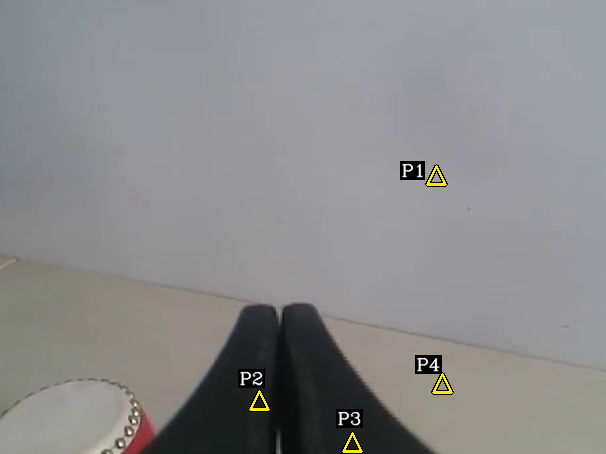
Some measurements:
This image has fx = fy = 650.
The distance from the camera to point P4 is 0.694 m.
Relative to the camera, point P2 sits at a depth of 0.086 m.
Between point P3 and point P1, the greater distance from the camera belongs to point P1.
